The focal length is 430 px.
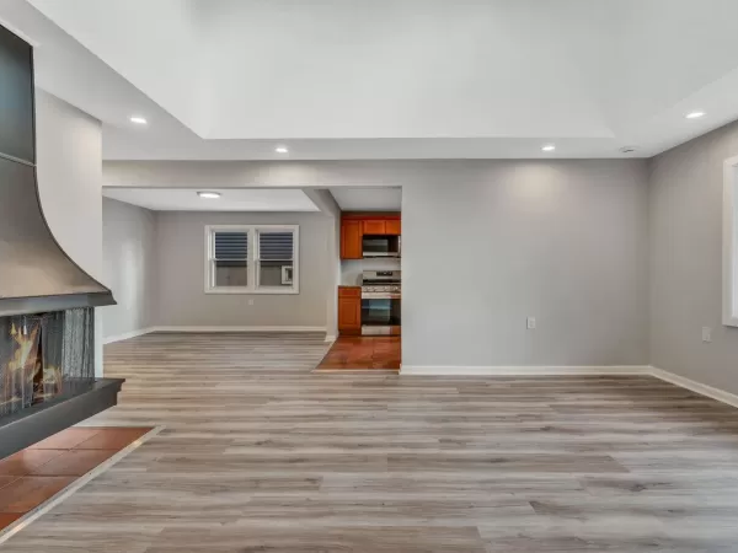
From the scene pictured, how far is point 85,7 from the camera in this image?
2.13 m

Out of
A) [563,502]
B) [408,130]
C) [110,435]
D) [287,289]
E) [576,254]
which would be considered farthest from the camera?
[287,289]

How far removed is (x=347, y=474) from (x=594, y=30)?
3438 mm

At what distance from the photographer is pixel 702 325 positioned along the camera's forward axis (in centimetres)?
366

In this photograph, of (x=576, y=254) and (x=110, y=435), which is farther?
(x=576, y=254)

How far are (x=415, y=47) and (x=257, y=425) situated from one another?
9.84ft

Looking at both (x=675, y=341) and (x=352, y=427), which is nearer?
(x=352, y=427)

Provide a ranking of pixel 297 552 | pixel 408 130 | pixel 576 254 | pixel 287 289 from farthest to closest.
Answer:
1. pixel 287 289
2. pixel 576 254
3. pixel 408 130
4. pixel 297 552

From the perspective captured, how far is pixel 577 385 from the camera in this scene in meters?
3.98

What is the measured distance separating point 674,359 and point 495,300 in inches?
68.7

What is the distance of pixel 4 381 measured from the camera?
2.02 meters

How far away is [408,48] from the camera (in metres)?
3.22

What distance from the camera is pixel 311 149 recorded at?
13.0ft

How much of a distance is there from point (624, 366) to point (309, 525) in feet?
12.6

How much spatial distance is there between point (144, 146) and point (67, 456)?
259cm

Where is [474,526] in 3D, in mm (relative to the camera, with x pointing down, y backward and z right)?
(1059, -1805, 446)

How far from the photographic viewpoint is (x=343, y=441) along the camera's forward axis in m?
2.72

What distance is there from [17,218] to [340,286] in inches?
223

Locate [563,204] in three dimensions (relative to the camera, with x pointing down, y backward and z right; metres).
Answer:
(-0.74, -4.37, 2.01)

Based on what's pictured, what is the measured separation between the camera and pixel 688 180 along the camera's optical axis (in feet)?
12.4

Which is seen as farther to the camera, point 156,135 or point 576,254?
point 576,254

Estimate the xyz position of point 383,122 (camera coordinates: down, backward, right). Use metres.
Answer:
(-1.26, -3.51, 0.12)

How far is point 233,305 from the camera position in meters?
8.17
